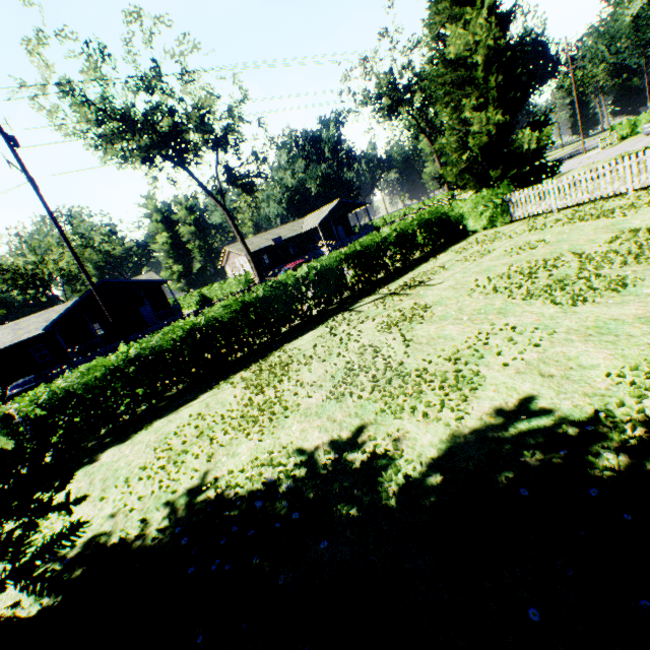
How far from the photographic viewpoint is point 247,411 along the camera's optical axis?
7.23 meters

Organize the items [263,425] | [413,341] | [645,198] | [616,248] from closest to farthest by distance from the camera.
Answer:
[263,425] → [413,341] → [616,248] → [645,198]

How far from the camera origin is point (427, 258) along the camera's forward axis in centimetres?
1585

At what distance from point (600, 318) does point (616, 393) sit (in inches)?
84.8

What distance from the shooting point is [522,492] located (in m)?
3.09

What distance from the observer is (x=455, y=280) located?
10.6 m

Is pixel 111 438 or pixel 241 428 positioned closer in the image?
pixel 241 428

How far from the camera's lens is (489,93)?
18062 mm

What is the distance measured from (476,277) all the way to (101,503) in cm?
1082

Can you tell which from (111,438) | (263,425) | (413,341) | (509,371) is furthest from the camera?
(111,438)

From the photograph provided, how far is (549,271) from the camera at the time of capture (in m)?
8.16

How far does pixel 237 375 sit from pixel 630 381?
9.02 m

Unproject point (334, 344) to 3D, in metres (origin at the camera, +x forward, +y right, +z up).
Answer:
(9.31, 0.28, -0.57)

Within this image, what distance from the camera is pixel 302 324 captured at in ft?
43.2

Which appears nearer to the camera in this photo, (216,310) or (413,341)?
(413,341)

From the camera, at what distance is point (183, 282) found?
7569 centimetres

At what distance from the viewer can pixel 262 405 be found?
726 centimetres

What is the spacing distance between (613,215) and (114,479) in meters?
15.6

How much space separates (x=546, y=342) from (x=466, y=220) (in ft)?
45.0

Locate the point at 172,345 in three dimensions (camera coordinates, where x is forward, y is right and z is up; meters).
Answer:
(11.12, -5.23, -0.71)

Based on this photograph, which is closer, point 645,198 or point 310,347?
point 310,347

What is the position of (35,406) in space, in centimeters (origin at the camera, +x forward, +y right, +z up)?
(858, -765, -216)

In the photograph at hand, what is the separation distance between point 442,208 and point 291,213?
51207 millimetres
